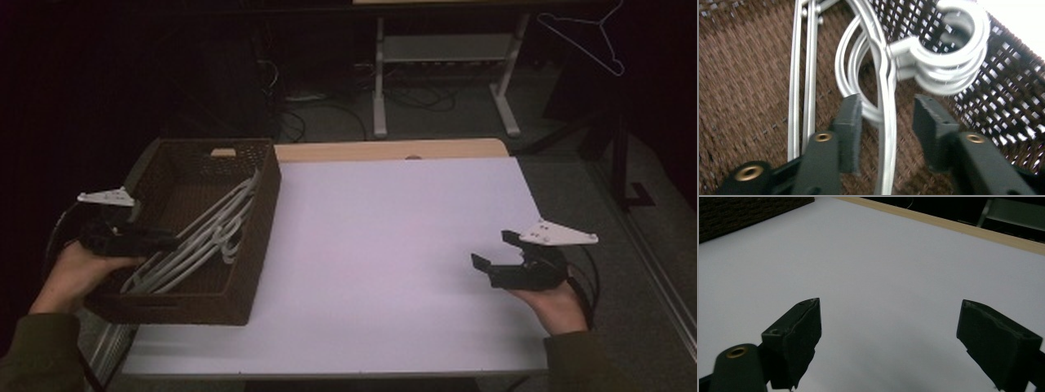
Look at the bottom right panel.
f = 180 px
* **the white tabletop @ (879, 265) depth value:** 0.289 metres
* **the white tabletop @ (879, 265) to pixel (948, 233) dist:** 0.175 metres
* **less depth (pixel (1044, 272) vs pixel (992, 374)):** Pixel (992, 374)
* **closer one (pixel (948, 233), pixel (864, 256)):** Pixel (864, 256)
